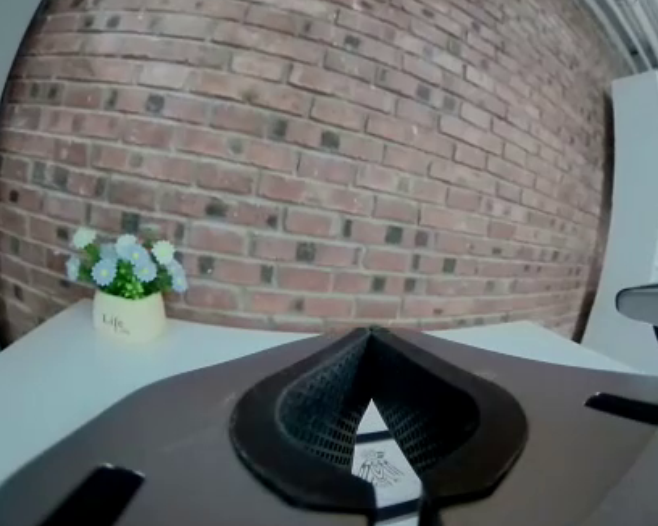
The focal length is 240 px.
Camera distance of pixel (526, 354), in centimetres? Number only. 48.4
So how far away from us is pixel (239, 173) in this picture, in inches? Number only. 17.2
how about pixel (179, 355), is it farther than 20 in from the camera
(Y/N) N
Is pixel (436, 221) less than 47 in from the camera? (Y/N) Y
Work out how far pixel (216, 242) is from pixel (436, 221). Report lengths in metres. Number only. 0.487
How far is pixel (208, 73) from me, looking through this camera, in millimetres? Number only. 365
